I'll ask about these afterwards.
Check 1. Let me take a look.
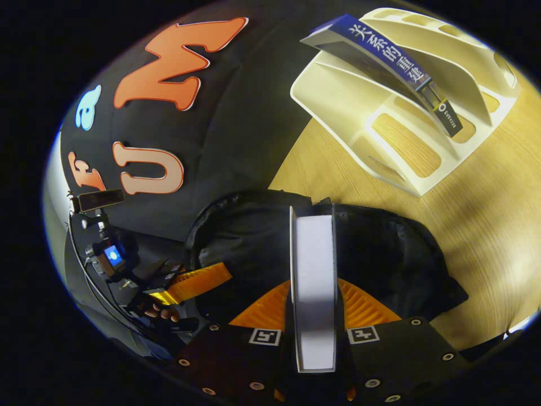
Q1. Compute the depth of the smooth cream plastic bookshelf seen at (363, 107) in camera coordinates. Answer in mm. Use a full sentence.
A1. The z-distance from the camera to the smooth cream plastic bookshelf seen at (363, 107) is 273 millimetres.

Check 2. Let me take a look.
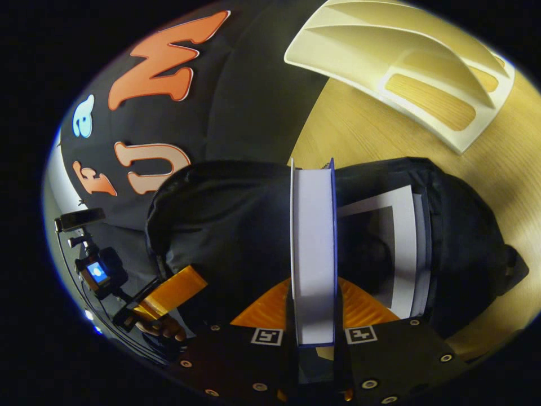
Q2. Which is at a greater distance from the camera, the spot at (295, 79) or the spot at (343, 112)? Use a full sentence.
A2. Of the spot at (295, 79) and the spot at (343, 112), the camera is farther from the spot at (295, 79).

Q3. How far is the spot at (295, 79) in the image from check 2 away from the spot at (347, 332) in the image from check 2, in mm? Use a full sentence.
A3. The real-world distance between the spot at (295, 79) in the image from check 2 and the spot at (347, 332) in the image from check 2 is approximately 581 millimetres.

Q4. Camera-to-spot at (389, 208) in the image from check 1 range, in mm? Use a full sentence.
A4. From where the picture was taken, the spot at (389, 208) in the image from check 1 is about 238 millimetres away.

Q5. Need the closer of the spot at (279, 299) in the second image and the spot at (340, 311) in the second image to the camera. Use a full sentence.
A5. Checking the spot at (279, 299) in the second image against the spot at (340, 311) in the second image, the one with less depth is the spot at (340, 311) in the second image.

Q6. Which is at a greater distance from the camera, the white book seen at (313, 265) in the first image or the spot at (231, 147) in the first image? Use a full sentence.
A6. Given the white book seen at (313, 265) in the first image and the spot at (231, 147) in the first image, the farther one from the lens is the spot at (231, 147) in the first image.

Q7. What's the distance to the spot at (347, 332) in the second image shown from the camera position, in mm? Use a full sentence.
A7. From where the picture was taken, the spot at (347, 332) in the second image shown is about 56 millimetres away.

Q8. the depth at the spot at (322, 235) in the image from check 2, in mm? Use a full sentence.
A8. The spot at (322, 235) in the image from check 2 is at a depth of 119 millimetres.

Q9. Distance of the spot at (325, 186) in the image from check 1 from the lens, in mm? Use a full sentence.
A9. In camera coordinates, the spot at (325, 186) in the image from check 1 has a depth of 414 millimetres.

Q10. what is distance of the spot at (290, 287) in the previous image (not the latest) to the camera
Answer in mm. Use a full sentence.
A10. The spot at (290, 287) in the previous image (not the latest) lies at roughly 129 millimetres from the camera.

